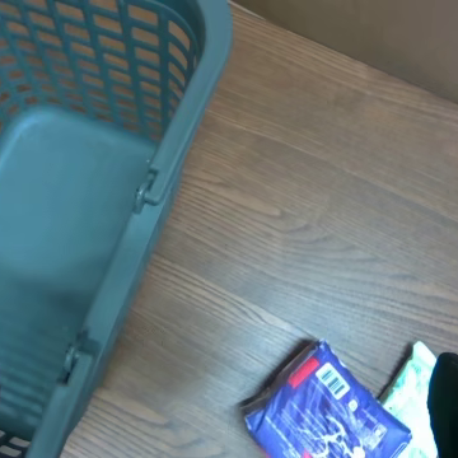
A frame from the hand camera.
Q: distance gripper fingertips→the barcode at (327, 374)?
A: 37.0 centimeters, roughly.
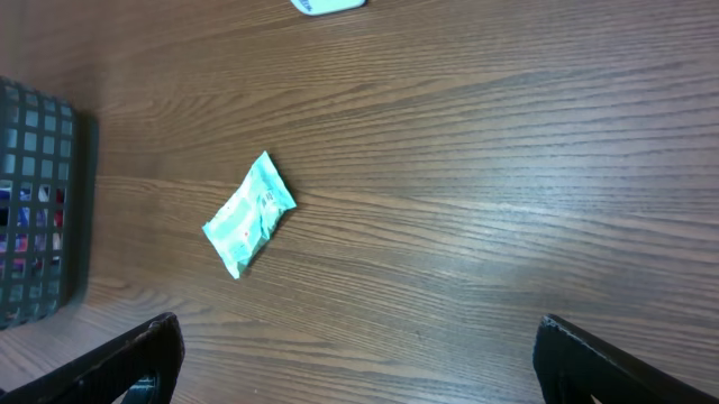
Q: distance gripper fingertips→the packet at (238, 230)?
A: 36.4 centimeters, roughly.
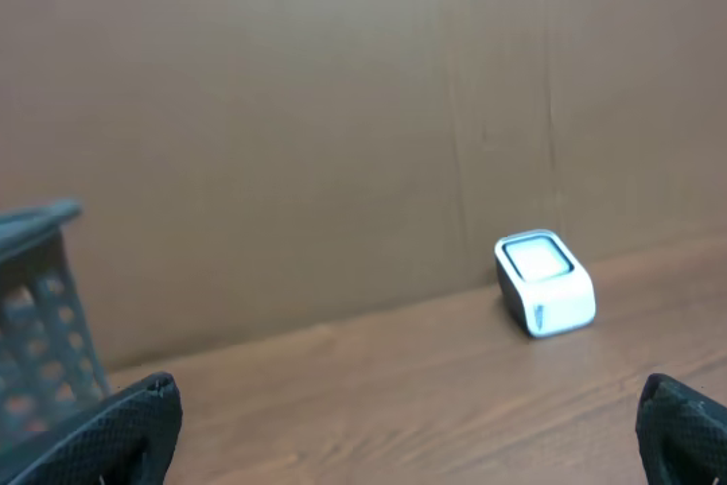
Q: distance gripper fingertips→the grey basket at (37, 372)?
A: 35.2 centimeters, roughly.
